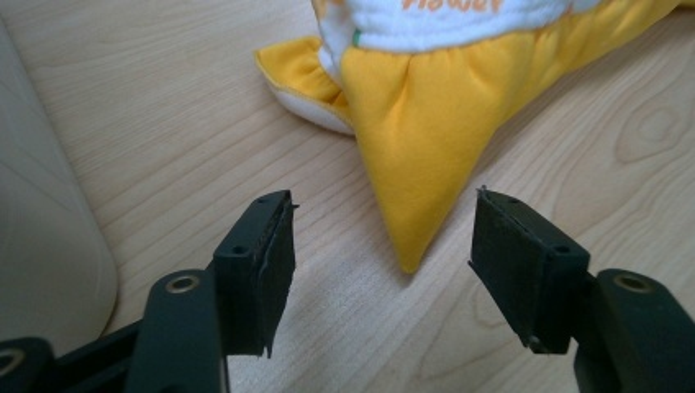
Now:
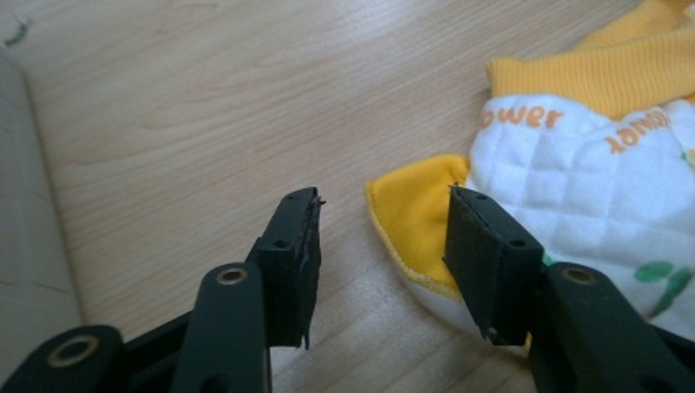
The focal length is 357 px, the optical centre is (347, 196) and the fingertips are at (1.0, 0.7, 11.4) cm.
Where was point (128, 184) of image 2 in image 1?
[90, 75]
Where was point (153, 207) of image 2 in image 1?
[112, 86]
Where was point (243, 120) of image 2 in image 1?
[177, 35]
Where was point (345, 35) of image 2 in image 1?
out of view
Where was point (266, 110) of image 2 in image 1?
[194, 29]
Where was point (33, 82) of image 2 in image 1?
[5, 18]
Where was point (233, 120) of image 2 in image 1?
[169, 35]
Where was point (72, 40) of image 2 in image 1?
out of view
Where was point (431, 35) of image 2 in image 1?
out of view
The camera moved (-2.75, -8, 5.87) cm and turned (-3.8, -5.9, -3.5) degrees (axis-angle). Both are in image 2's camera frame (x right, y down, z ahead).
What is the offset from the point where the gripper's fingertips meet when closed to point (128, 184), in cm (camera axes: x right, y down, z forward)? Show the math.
In image 1: (90, 75)
Lens distortion: small
Without the rotation = (90, 75) rotated by (3.8, 5.9, 3.5) degrees = (145, 43)
Disparity in y = 43 - 184 = -141 px
Pixels from centre = 43 - 196 = -153 px
Depth = (focal length · move down - pixels from centre · move ahead) / disparity = (357 · (-8) - (-153) · 5.87) / (-141) = (-2856 - (-898.11)) / (-141) = -1957.89 / (-141) = 13.9 cm
Right of the camera = (x - centre x) · depth / focal length = (128 - 347) · 13.9 / 357 = -8.5 cm
Down from the camera = (y - centre y) · depth / focal length = (184 - 196) · 13.9 / 357 = -0.5 cm
Offset = (right, down, depth) - fingertips = (-8.5, -0.5, 13.9) - (1.0, 0.7, 11.4) = (-9.5, -1.2, 2.5) cm
Would closing now pinch that exact spot? no
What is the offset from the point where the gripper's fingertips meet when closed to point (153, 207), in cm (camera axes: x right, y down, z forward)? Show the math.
In image 1: (112, 86)
Lens distortion: small
Without the rotation = (112, 86) rotated by (3.8, 5.9, 3.5) degrees = (164, 54)
Disparity in y = 54 - 207 = -153 px
Pixels from centre = 54 - 196 = -142 px
Depth = (focal length · move down - pixels from centre · move ahead) / disparity = (357 · (-8) - (-142) · 5.87) / (-153) = (-2856 - (-833.54)) / (-153) = -2022.46 / (-153) = 13.2 cm
Right of the camera = (x - centre x) · depth / focal length = (153 - 347) · 13.2 / 357 = -7.2 cm
Down from the camera = (y - centre y) · depth / focal length = (207 - 196) · 13.2 / 357 = 0.4 cm
Offset = (right, down, depth) - fingertips = (-7.2, 0.4, 13.2) - (1.0, 0.7, 11.4) = (-8.2, -0.3, 1.8) cm
Would closing now pinch that exact spot? no
